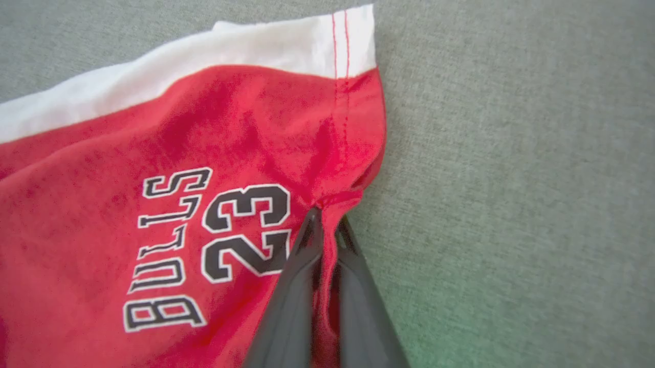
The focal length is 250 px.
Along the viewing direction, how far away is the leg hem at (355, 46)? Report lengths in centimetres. 10.4cm.
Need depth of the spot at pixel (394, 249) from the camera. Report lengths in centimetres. 9.7cm.
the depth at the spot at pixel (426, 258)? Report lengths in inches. 3.8in.
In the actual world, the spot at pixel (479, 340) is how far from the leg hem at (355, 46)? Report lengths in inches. 4.9in.
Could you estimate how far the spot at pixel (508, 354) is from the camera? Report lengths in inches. 3.5in.
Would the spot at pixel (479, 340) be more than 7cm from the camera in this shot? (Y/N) Y.
